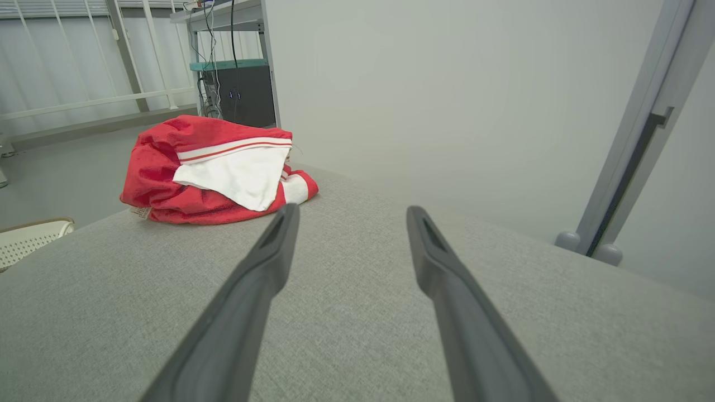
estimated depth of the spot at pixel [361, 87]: 0.773 metres
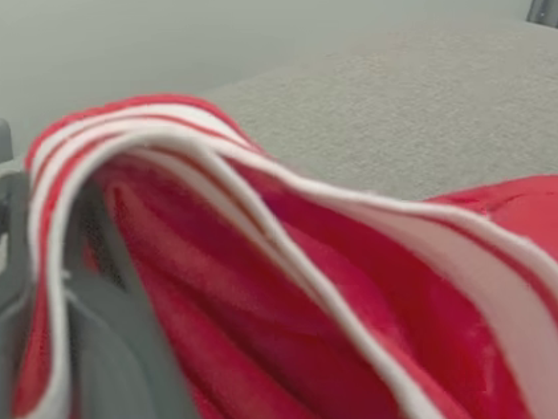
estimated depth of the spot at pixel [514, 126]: 0.468 metres
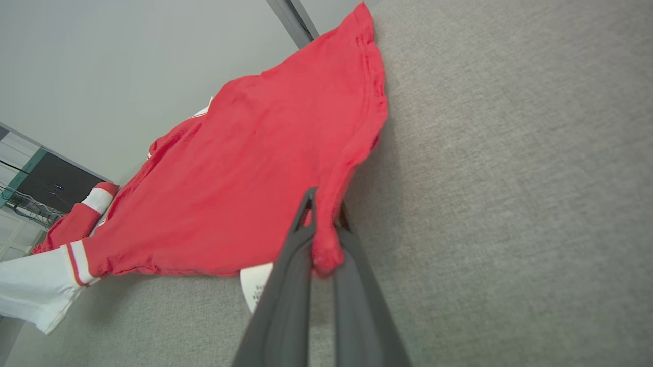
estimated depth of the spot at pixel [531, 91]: 0.139 metres
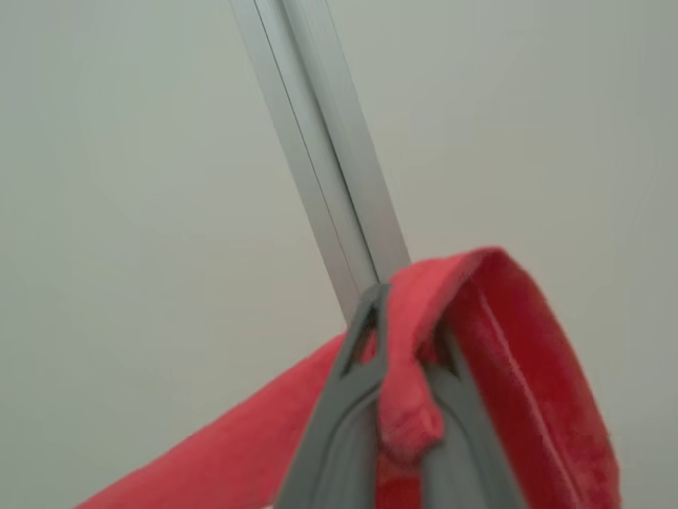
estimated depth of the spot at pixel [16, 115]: 0.490 metres
